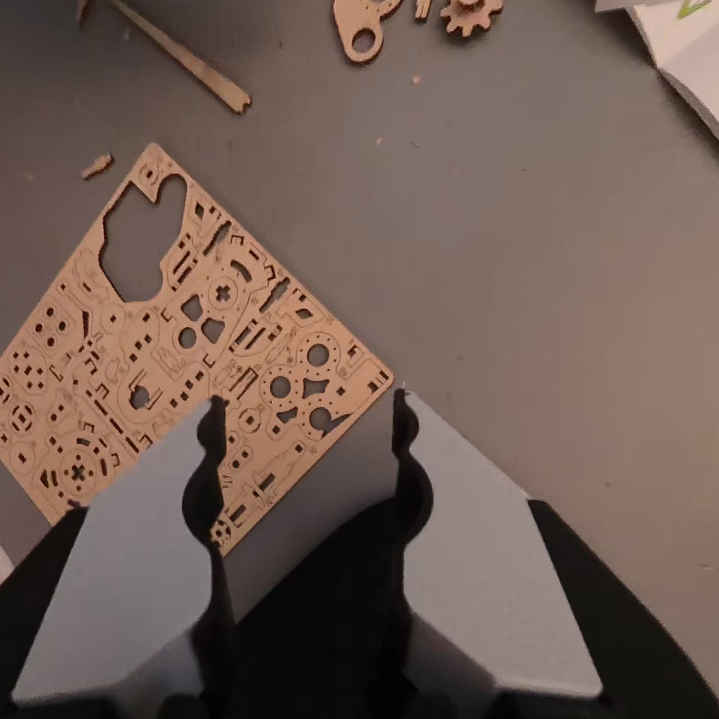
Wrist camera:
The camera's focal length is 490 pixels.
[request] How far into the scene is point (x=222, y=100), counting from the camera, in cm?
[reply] ~24.3 cm.
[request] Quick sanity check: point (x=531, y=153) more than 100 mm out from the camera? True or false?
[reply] True.
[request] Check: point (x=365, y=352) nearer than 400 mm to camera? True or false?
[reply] True.
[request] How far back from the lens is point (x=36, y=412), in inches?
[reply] ~9.6 in.
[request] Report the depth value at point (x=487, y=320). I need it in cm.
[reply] ~20.3 cm.
